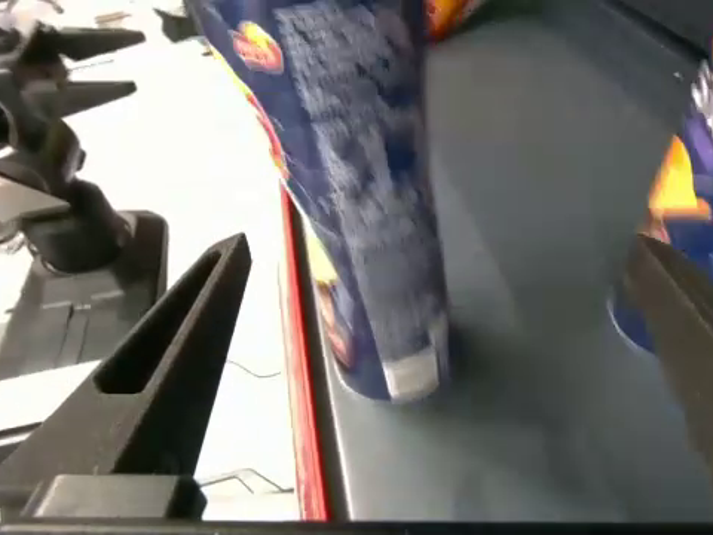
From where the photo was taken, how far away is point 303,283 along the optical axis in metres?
0.319

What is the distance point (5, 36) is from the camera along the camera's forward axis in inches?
16.06

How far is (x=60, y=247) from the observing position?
515mm

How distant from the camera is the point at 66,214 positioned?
494 millimetres

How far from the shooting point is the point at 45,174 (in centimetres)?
45.4

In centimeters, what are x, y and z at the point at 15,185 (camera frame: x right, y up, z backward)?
(-29.7, 7.3, -45.2)

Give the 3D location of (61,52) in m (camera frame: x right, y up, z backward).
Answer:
(-0.265, 0.194, -0.461)

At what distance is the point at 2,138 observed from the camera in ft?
1.427

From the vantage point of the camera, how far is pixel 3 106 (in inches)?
15.81

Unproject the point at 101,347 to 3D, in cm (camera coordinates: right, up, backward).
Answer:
(-23.8, -7.5, -48.0)

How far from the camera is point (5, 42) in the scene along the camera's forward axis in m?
0.405

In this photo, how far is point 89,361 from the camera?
46.5cm
